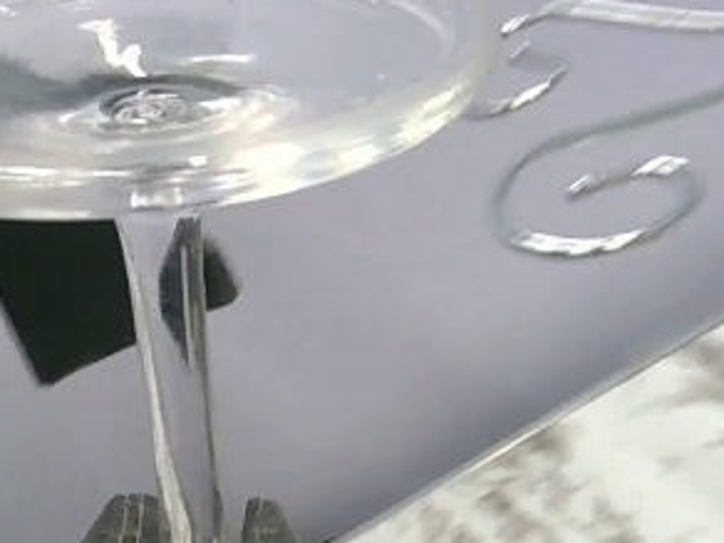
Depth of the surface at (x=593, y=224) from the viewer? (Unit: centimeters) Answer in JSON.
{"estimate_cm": 69.5}

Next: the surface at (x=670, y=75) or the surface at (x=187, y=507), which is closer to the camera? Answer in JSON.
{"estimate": "surface at (x=187, y=507)"}

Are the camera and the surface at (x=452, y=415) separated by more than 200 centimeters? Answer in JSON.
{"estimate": false}

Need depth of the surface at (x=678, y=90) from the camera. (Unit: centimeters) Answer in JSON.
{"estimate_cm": 67.8}

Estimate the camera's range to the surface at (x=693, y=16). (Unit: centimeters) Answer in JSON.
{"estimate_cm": 66.2}

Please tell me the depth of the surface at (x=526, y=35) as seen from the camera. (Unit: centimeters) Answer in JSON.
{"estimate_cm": 63.2}

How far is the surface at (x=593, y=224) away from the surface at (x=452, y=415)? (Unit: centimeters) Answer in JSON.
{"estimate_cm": 16.4}

